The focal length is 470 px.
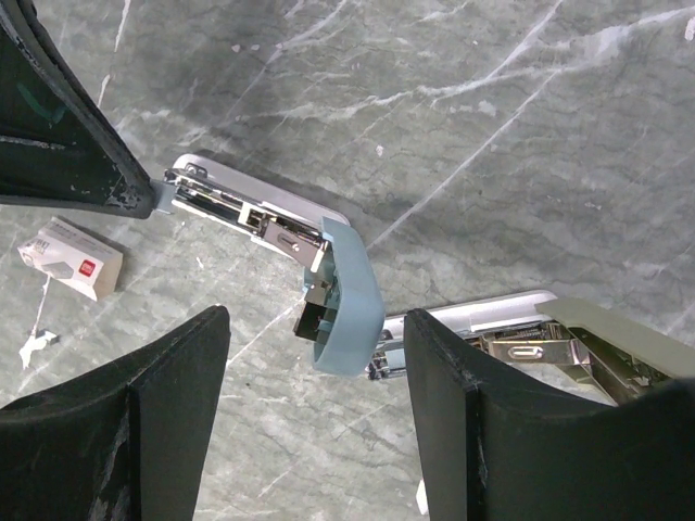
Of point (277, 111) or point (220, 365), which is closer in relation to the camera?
point (220, 365)

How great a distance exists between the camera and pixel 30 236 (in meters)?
0.300

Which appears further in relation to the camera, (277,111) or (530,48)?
(277,111)

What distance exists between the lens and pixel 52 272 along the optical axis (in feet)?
0.904

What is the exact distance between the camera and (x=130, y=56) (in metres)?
0.259

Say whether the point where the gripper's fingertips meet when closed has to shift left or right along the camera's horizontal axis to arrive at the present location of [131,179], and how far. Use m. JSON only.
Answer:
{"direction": "left", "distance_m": 0.078}

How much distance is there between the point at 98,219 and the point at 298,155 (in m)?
0.137

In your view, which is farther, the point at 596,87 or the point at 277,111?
the point at 277,111

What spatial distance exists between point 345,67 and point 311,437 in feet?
0.690

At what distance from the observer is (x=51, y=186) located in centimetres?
17.7

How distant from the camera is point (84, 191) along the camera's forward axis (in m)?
0.183

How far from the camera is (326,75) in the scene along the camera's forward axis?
237 mm

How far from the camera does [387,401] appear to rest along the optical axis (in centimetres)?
26.7

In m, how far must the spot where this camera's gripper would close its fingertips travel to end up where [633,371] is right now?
0.107

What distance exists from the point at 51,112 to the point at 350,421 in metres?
0.213

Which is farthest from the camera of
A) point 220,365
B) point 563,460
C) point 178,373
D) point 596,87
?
point 596,87

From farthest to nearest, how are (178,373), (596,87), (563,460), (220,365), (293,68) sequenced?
(293,68) → (596,87) → (220,365) → (178,373) → (563,460)

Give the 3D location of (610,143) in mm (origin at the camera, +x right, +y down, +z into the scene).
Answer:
(119, -53, 216)

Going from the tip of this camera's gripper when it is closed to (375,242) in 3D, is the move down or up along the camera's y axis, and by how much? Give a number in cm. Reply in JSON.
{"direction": "up", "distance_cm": 2.7}

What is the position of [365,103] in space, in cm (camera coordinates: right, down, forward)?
(0.9, -7.9, 23.6)

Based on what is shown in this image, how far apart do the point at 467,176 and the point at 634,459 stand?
203 millimetres

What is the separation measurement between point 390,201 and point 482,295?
0.222 feet

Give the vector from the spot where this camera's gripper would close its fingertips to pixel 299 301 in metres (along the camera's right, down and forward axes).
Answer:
(-0.018, 0.005, 0.118)

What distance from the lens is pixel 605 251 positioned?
0.740ft

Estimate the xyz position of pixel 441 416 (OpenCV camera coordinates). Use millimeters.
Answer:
(19, 32, 98)

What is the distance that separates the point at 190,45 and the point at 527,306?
8.65 inches

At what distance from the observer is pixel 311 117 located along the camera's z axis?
0.243 m
